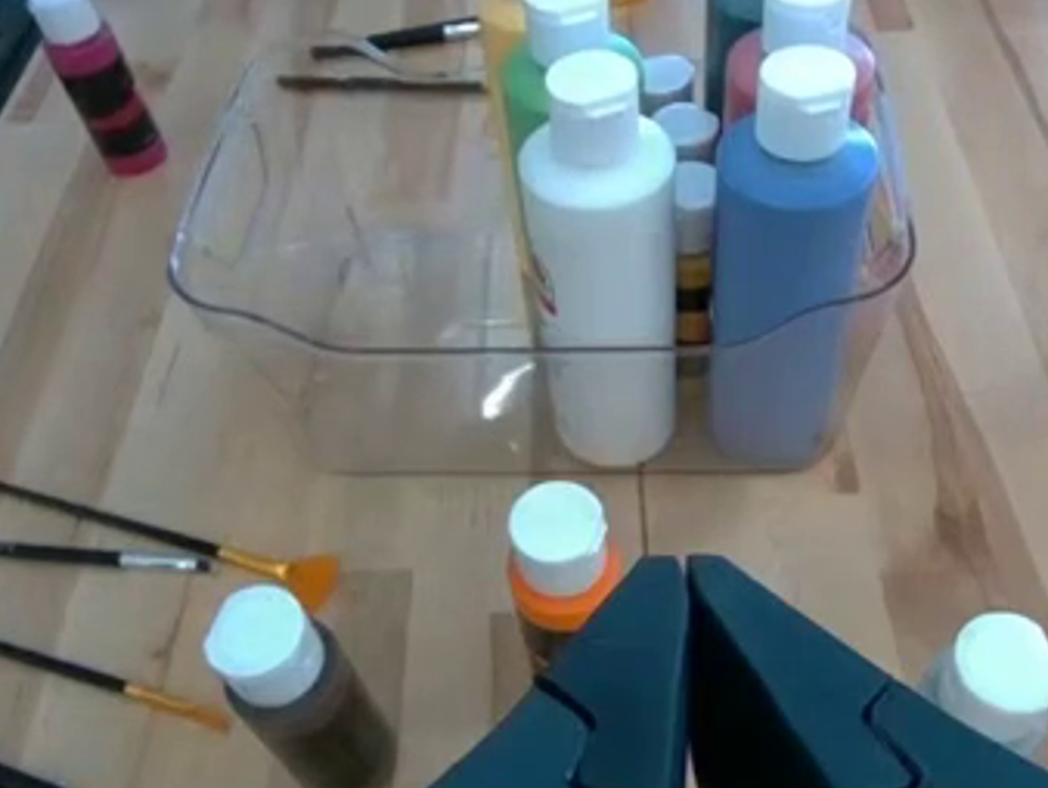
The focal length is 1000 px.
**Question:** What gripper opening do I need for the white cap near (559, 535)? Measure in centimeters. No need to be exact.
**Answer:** 3 cm

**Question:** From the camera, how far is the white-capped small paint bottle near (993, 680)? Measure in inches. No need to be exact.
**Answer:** 10 in

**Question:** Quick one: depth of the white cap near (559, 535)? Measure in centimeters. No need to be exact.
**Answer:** 28 cm

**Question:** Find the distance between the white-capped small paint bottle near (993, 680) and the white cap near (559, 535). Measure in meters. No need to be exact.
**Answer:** 0.12 m

